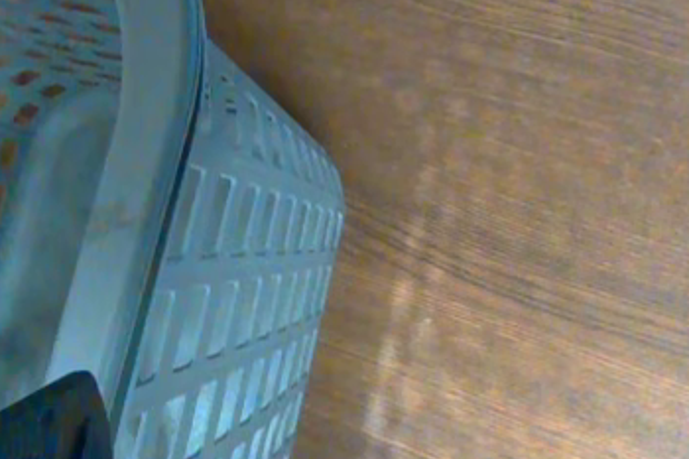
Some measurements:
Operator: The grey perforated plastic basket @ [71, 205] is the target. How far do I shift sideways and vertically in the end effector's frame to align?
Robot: 9.5 inches left, 5.3 inches down
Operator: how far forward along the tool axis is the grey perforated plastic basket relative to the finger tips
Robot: about 12.2 inches
